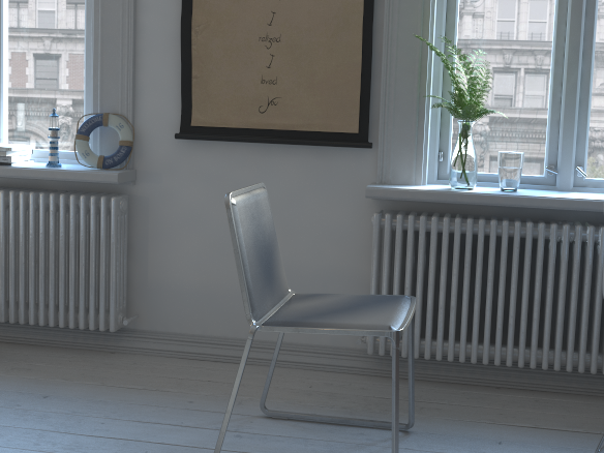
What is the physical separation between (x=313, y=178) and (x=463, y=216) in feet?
1.97

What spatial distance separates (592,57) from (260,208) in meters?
1.50

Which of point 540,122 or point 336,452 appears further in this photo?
point 540,122

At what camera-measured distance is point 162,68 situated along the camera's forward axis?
367cm

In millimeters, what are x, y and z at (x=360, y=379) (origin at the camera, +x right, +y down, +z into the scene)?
(226, 588, 3547)

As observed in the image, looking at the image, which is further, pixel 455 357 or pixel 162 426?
pixel 455 357

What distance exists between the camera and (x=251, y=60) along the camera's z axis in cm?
355

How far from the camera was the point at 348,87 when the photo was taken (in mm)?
3486

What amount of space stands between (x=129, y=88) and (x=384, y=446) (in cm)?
176

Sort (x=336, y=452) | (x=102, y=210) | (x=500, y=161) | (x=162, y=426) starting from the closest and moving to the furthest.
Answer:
(x=336, y=452)
(x=162, y=426)
(x=500, y=161)
(x=102, y=210)

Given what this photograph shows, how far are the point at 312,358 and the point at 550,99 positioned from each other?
4.50ft

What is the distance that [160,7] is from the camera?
11.9ft

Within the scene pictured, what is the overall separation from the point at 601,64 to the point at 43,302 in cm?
239

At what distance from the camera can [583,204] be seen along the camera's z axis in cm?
321

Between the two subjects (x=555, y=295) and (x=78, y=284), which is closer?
(x=555, y=295)

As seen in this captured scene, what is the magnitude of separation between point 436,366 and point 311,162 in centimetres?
93

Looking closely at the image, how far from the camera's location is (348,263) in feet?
11.9

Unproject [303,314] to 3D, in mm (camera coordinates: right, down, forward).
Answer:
(5, 253, 2642)

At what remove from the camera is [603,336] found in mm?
3374

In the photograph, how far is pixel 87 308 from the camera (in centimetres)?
375

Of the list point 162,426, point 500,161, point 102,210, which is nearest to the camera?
point 162,426

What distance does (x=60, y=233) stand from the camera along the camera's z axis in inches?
145

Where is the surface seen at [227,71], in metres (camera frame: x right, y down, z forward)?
(-0.29, -0.60, 3.58)
